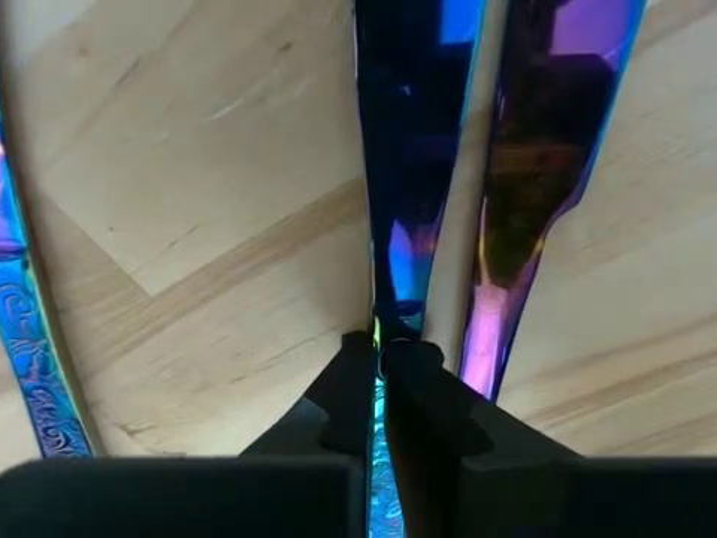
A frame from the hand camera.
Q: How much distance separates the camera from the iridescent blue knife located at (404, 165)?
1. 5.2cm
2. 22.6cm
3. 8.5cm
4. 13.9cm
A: 3.
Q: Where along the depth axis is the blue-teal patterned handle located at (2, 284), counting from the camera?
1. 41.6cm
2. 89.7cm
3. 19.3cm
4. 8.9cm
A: 4.
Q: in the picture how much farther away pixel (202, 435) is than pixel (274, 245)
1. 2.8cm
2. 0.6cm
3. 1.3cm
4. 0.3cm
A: 1.
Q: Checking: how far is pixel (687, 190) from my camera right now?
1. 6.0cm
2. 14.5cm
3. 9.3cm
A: 3.
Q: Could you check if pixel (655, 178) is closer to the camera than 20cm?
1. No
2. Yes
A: 2.
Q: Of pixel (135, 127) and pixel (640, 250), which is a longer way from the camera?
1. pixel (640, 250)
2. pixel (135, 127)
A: 1.
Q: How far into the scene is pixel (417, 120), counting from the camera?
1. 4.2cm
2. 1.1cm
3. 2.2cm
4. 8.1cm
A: 4.
